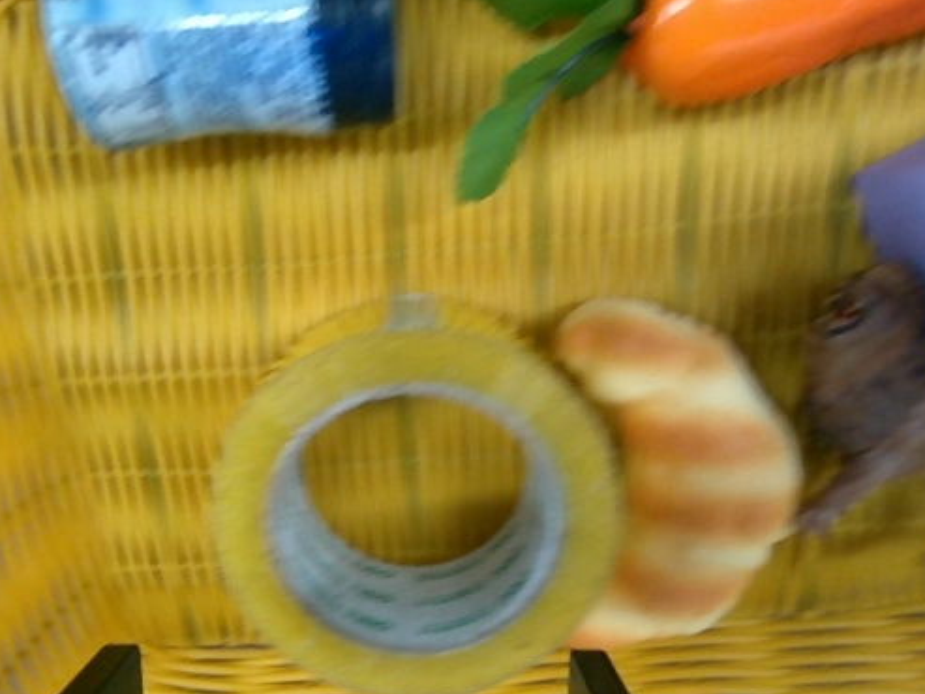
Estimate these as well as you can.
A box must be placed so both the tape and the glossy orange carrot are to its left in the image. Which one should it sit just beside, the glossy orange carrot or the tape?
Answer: the glossy orange carrot
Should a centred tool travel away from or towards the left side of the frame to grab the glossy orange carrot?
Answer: away from
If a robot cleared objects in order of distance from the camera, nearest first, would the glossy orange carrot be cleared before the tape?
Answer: yes
